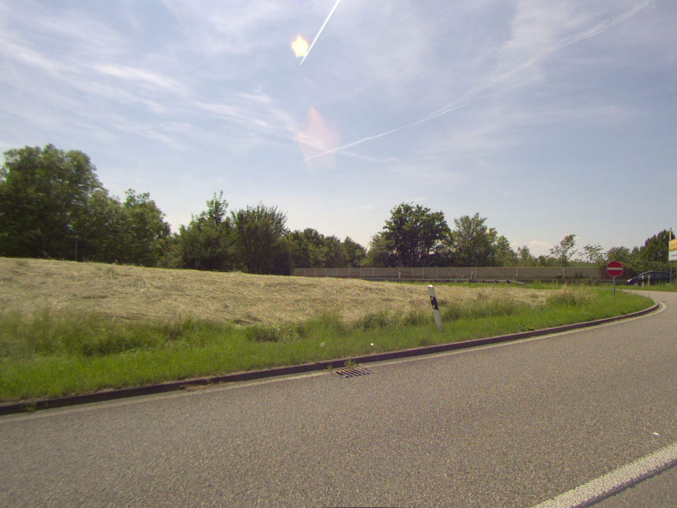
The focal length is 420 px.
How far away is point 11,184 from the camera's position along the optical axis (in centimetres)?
3069

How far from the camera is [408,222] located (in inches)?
2203

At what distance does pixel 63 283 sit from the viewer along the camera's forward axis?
1039 cm

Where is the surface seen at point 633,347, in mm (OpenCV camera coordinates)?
(5203, 1578, 6997)

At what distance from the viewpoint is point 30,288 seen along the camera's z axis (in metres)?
9.63

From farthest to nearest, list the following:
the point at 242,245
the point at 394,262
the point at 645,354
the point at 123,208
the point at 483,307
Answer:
the point at 394,262 > the point at 242,245 > the point at 123,208 > the point at 483,307 > the point at 645,354

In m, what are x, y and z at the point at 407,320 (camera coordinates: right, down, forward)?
(1.62, 1.50, 9.68)

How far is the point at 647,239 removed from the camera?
6437 cm

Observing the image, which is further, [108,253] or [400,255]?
[400,255]

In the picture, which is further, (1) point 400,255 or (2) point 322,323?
(1) point 400,255

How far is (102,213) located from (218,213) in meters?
10.1

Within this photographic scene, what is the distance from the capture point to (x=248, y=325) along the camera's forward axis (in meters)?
8.95

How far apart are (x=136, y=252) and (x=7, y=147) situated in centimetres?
1241

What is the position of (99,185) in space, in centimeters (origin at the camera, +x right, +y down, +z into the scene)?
(-2027, -557, 3698)

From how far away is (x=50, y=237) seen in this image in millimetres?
32168

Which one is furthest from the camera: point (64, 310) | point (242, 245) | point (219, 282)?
point (242, 245)

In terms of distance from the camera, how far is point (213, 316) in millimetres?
9156

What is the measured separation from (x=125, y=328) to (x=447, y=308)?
23.3ft

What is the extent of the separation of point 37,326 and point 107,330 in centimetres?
102

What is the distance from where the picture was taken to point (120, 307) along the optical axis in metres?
8.96

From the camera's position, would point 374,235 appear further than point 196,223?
Yes

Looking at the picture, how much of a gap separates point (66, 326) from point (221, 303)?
11.2 ft

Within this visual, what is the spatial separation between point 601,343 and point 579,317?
3011 mm
